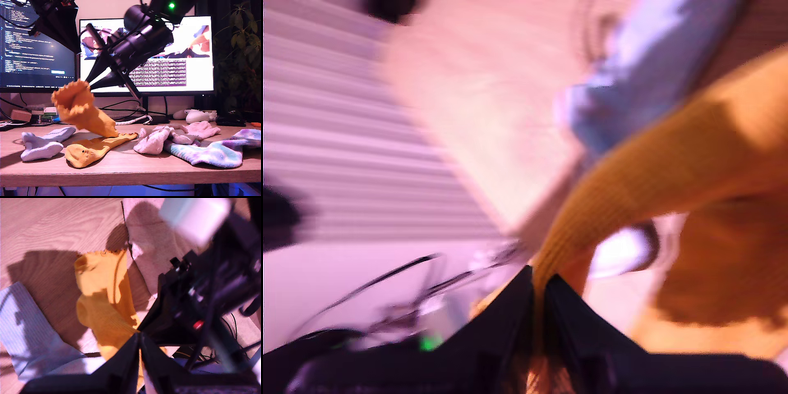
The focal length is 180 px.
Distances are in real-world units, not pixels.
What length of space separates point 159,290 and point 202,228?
0.082 m

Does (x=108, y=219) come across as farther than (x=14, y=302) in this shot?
Yes

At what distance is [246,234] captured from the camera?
0.474 ft

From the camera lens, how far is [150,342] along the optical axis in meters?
0.114

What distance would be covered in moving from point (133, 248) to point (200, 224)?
0.686 feet

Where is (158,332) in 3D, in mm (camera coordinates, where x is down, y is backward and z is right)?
(35, -189, 26)

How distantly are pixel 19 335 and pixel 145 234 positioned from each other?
26.8 centimetres

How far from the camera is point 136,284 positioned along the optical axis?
0.344 meters

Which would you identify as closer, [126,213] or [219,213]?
[219,213]

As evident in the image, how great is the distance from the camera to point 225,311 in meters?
0.160

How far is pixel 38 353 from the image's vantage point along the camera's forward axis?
0.919 feet

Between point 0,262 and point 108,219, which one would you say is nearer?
point 0,262

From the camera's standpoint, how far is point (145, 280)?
344 millimetres

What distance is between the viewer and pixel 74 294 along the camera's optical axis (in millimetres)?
311

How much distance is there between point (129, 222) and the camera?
1.141 ft

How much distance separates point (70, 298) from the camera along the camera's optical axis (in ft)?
1.013

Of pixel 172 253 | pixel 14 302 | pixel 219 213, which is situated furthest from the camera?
pixel 172 253

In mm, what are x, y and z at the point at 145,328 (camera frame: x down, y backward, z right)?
(33, -199, 13)

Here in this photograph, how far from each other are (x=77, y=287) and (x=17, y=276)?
9.2 centimetres

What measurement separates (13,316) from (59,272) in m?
0.094

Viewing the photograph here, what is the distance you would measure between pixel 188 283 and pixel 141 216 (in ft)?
0.742

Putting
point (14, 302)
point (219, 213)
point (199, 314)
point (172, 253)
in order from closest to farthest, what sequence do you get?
1. point (219, 213)
2. point (199, 314)
3. point (14, 302)
4. point (172, 253)

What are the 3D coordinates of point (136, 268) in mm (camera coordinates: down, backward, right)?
(-55, -347, 5)
